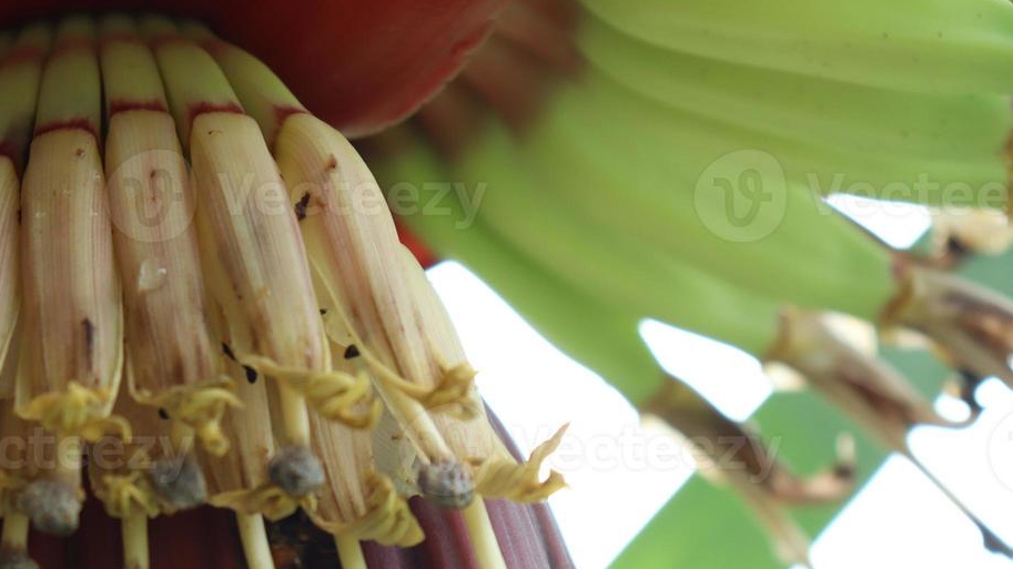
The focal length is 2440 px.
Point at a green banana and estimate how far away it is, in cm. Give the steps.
Position in the image: (831, 121)
Endpoints: (580, 49), (1008, 173)
Apparent span = sqrt((1008 - 580)**2 + (173 - 49)**2) = 446 px
True span ~ 9.0 cm
Distance = focal length * true span / apparent span = 2440 * 9.0 / 446 = 49.2 cm
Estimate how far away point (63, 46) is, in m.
0.470
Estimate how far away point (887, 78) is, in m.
0.476
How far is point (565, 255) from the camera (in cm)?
52.2
